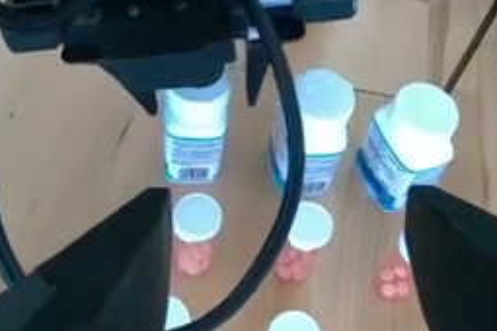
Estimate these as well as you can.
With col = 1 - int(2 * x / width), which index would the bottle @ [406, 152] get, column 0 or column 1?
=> column 0
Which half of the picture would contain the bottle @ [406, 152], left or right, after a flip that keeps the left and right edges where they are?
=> right
